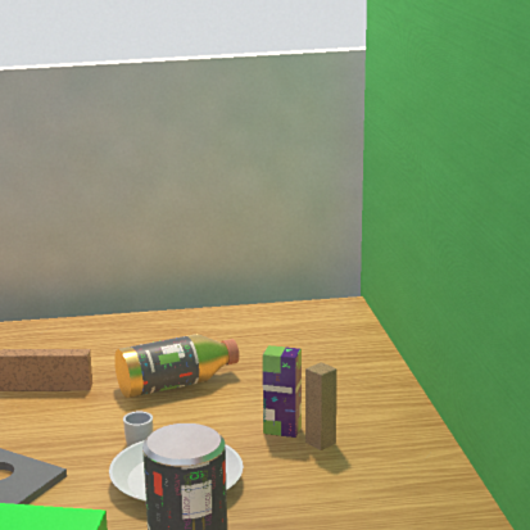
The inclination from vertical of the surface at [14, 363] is 0 deg.
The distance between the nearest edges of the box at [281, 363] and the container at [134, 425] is 12.0 cm.
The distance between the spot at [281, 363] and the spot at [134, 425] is 17.0 cm.
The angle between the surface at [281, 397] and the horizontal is 90 deg.
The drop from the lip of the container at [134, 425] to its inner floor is 2.8 cm.
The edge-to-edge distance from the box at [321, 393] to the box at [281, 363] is 1.5 cm.
